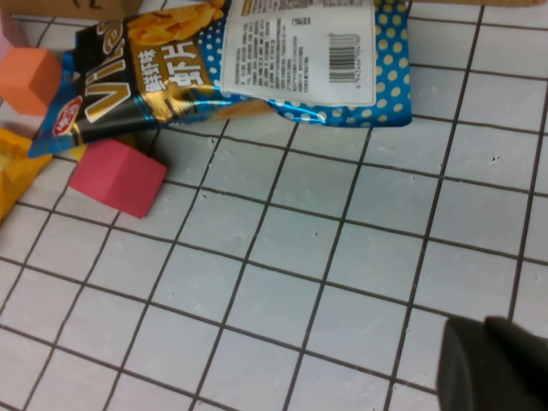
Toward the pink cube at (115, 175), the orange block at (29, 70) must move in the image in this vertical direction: down.
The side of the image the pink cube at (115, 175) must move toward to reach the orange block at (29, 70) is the left.
